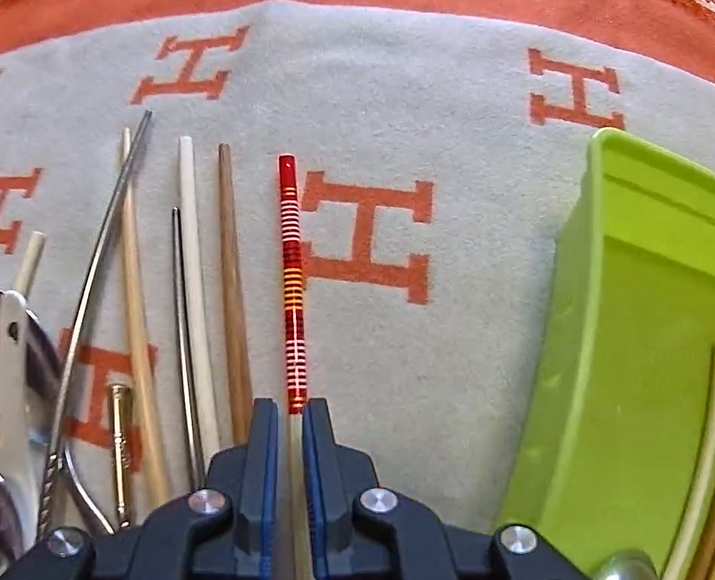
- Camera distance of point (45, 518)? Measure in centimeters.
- 12.0 centimeters
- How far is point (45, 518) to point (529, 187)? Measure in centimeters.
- 21.4 centimeters
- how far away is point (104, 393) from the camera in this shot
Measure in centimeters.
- 14.1 centimeters
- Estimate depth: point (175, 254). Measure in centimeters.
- 15.3 centimeters
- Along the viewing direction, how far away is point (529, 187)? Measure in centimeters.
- 15.7 centimeters
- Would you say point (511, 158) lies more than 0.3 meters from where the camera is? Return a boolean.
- false
